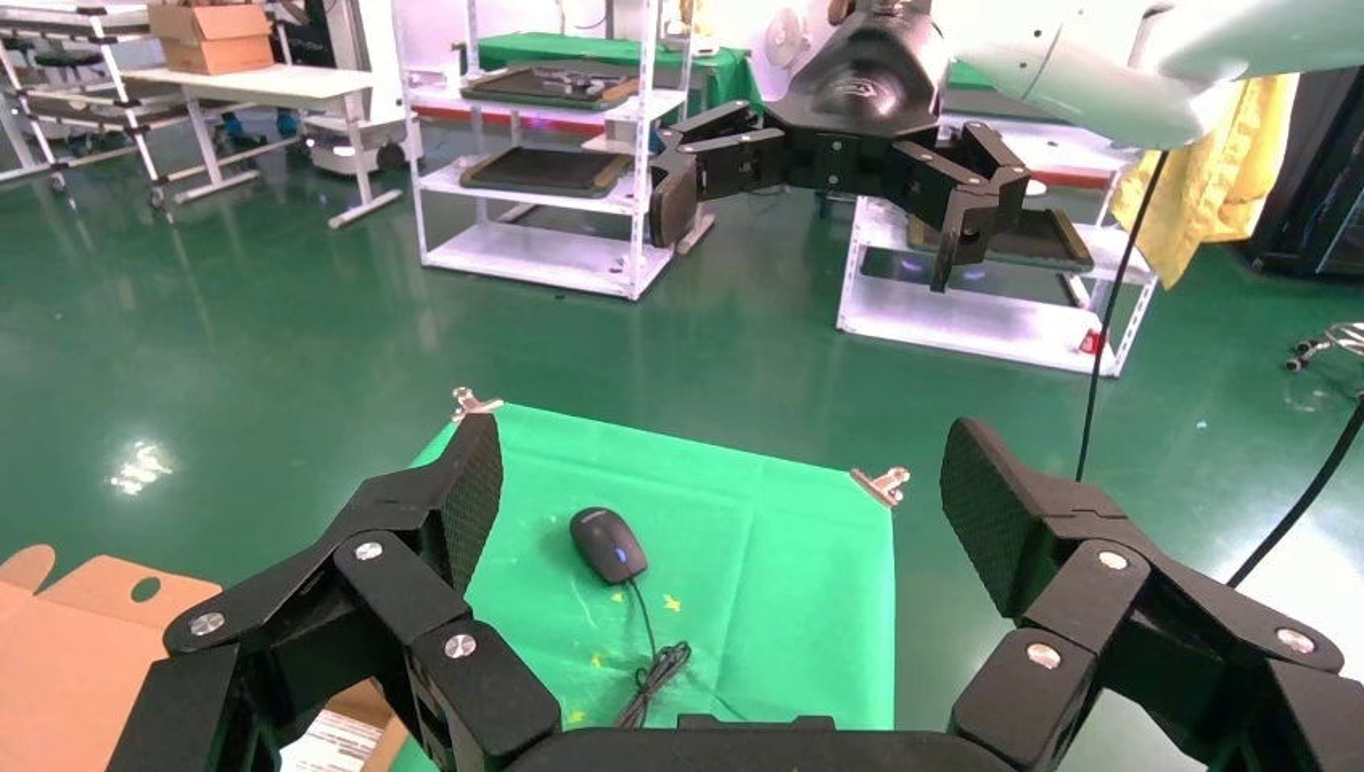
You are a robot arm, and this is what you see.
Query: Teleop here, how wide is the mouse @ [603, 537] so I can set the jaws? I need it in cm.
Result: That'd be about 5.6 centimeters.
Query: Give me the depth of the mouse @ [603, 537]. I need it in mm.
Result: Around 728 millimeters.
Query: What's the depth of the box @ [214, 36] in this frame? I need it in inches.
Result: It's about 108.4 inches away.
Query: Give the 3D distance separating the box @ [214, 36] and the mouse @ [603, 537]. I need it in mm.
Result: The distance is about 3121 millimeters.
